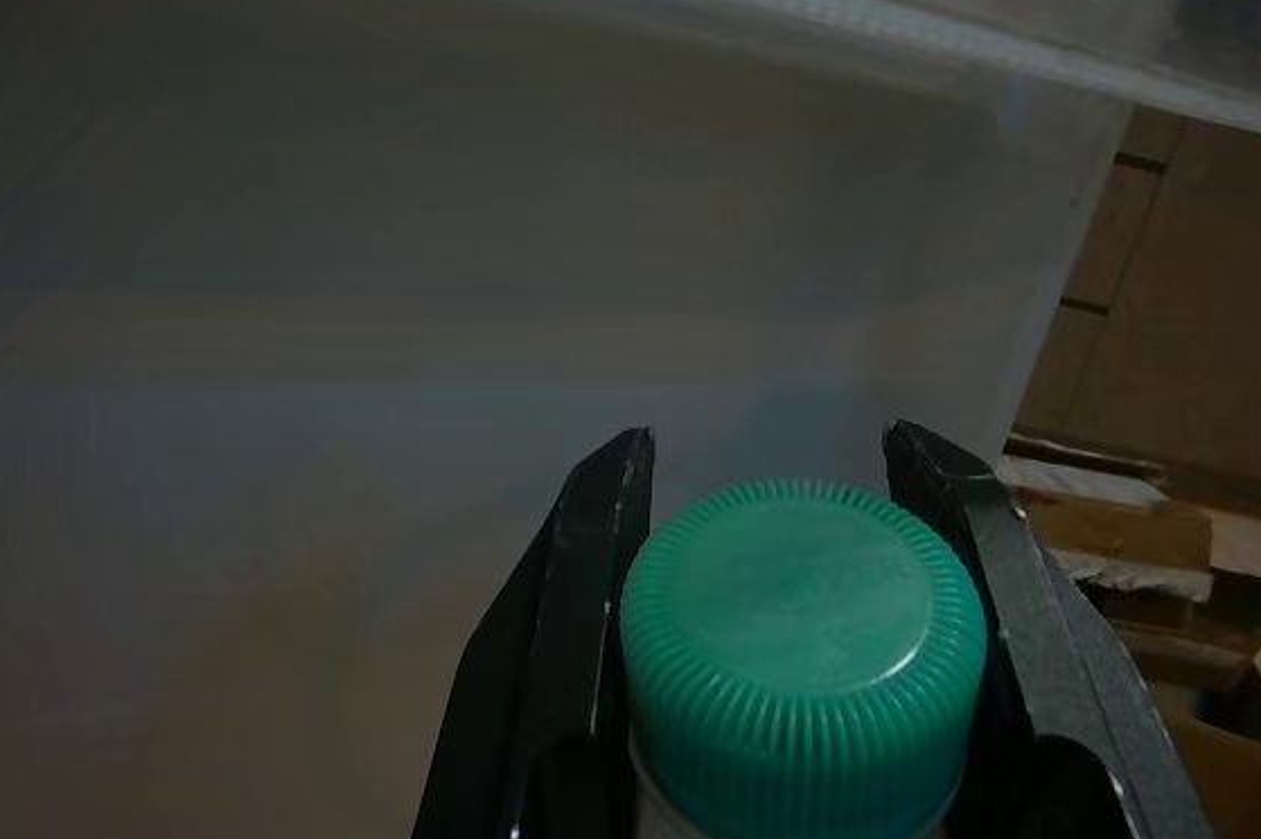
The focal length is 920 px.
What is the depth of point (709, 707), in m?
0.06
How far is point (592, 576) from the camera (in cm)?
8.1
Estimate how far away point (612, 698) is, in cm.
7.2
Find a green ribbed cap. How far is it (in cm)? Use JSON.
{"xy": [806, 625], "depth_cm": 6.7}
